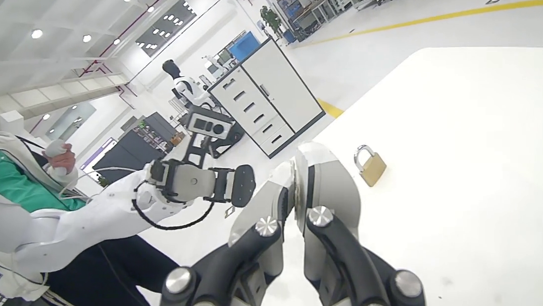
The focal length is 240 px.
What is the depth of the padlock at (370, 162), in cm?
38.4
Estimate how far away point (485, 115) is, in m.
0.319
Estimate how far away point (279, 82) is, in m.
1.926
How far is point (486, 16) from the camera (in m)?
1.821
